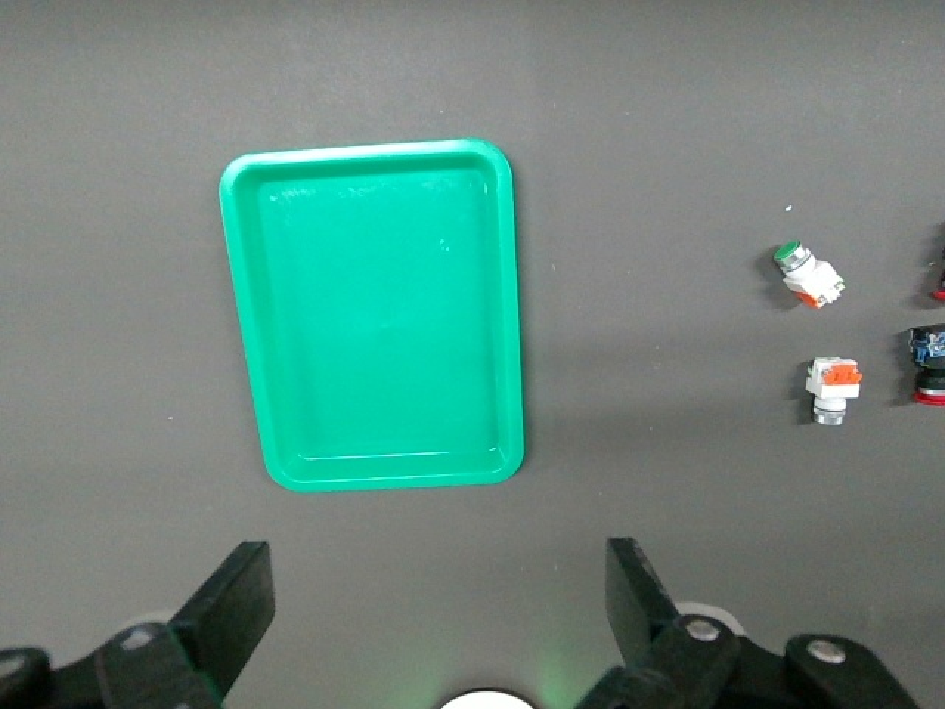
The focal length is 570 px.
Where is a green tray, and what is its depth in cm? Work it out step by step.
Pixel: (372, 254)
Edges: (363, 146), (386, 488)
Span in pixels = sqrt((386 - 363)^2 + (488 - 146)^2) = 343 px
Physical span: about 33.0 cm
Distance from the camera = focal length * physical span / span in pixels = 570 * 33.0 / 343 = 54.8 cm
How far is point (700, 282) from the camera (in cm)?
55.6
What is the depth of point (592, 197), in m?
0.536
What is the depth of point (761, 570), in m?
0.640
